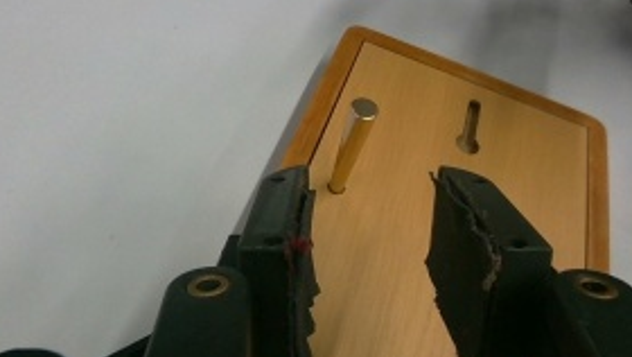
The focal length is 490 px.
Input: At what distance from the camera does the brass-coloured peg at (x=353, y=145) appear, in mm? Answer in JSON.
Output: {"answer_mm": 144}
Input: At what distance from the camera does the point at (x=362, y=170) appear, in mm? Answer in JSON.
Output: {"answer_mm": 173}
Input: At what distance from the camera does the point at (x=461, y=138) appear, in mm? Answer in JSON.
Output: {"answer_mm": 190}
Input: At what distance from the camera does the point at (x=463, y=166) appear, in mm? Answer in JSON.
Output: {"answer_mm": 183}
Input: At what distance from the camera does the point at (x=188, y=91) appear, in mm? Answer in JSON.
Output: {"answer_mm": 207}
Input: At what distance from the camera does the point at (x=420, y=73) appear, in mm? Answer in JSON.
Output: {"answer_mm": 206}
